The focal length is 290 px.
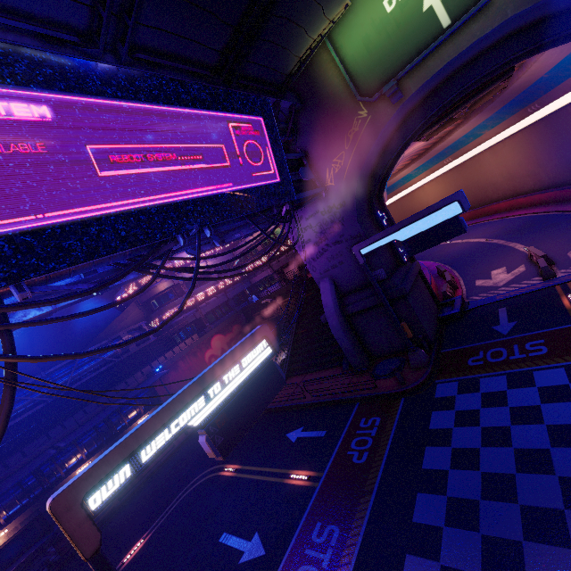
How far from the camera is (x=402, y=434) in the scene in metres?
11.9

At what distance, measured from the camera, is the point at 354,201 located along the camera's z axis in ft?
52.2

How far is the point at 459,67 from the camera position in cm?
1312

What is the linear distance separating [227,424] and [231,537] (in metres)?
9.40

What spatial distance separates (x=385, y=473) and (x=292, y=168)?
14.6 metres

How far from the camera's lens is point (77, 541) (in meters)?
4.06

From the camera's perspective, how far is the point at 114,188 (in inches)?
274

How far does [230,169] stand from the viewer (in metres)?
10.2

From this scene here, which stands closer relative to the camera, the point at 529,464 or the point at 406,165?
the point at 529,464

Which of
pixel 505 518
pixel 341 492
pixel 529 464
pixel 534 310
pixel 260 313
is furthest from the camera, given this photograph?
pixel 260 313

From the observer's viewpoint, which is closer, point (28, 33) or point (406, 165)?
point (28, 33)

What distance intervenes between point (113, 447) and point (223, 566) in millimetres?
9957

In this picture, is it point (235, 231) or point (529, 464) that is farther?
point (235, 231)

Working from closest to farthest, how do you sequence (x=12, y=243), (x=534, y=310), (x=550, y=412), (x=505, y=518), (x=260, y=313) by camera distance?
(x=12, y=243) < (x=505, y=518) < (x=550, y=412) < (x=534, y=310) < (x=260, y=313)

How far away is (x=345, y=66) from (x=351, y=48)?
663 millimetres

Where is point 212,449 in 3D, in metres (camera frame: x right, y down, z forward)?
(-1.47, 3.32, 5.79)

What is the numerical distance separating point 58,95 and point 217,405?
755 centimetres

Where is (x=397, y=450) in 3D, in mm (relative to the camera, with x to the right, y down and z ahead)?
(4415, 6491, 11258)

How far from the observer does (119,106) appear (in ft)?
23.6

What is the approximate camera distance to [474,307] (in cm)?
1786

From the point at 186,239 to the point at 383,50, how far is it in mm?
11808

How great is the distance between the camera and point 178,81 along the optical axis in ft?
28.5

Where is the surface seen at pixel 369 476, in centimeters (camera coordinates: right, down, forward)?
(320, 726, 1083)
